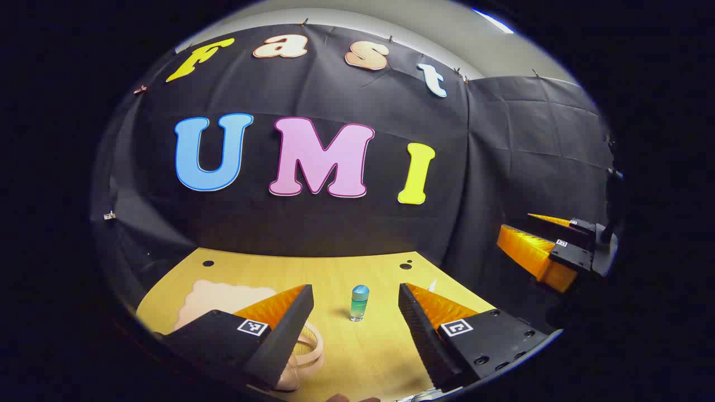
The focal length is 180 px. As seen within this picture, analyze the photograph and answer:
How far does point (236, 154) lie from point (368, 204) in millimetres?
550

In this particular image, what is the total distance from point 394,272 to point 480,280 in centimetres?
58.3

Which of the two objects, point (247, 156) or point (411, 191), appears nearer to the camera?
point (247, 156)

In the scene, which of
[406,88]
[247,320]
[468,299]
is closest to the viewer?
[247,320]

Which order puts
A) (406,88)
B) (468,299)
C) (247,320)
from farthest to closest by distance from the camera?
(406,88) > (468,299) > (247,320)

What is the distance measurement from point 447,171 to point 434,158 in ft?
0.369

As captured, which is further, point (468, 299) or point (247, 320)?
point (468, 299)

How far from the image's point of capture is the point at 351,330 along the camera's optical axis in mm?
351

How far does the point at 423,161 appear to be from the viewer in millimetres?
738

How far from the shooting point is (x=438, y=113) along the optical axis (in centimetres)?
72.3

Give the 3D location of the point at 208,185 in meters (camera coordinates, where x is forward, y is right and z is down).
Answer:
(0.477, -0.542, -0.080)

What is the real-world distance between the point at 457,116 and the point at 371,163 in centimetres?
63.0

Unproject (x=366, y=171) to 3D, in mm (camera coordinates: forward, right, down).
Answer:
(675, 34, -146)

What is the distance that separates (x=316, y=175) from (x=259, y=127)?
29.3 cm

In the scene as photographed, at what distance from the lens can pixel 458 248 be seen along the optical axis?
0.899 metres

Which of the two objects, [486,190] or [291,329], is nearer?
[291,329]

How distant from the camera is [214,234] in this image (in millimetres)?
565

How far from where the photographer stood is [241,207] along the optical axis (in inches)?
22.11

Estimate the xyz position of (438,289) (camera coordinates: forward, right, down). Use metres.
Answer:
(0.542, 0.298, 0.356)

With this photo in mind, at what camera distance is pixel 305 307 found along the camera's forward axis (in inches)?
4.33

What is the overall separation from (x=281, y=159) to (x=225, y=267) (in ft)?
1.713

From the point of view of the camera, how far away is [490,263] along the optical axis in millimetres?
724

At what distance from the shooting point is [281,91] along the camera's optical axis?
0.486 meters
